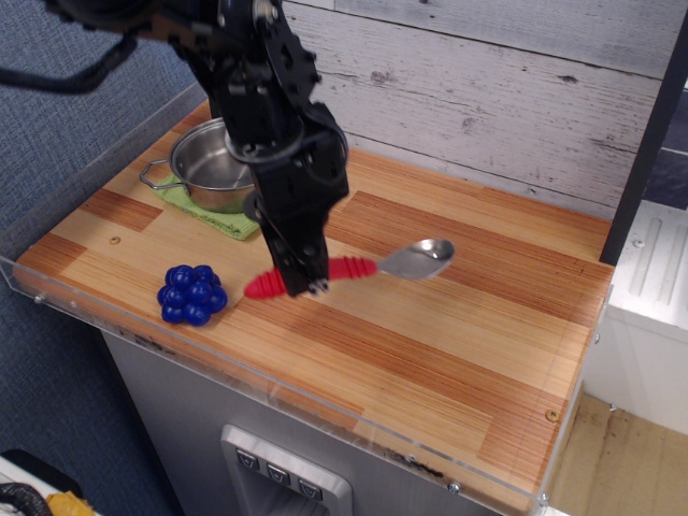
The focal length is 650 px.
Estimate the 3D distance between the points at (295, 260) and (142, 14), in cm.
17.5
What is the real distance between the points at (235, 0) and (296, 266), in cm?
15.3
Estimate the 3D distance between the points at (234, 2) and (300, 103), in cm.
6.9
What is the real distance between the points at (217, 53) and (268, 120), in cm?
4.0
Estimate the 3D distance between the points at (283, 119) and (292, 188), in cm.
4.1
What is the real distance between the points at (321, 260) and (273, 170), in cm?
6.4
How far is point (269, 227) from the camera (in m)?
0.389
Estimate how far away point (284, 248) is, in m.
0.352
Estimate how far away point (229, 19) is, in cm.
24.3
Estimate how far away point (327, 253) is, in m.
0.361
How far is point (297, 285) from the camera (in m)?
0.385
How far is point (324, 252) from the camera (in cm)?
35.9
